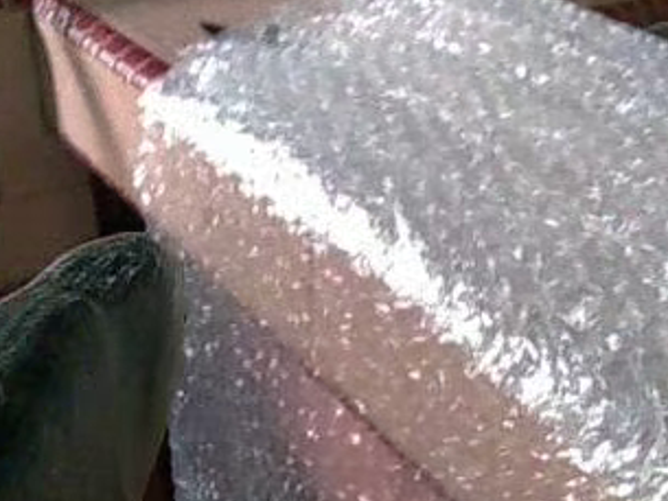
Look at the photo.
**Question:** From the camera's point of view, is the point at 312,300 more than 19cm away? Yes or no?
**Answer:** yes

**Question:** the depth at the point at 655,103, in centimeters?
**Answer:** Looks like 30.0cm.

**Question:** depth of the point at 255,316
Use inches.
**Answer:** It's 12.9in away.

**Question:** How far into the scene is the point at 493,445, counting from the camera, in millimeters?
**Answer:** It's 224mm away.

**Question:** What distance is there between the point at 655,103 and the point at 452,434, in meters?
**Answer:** About 0.143m apart.

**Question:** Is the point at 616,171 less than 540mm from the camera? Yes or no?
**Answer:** yes

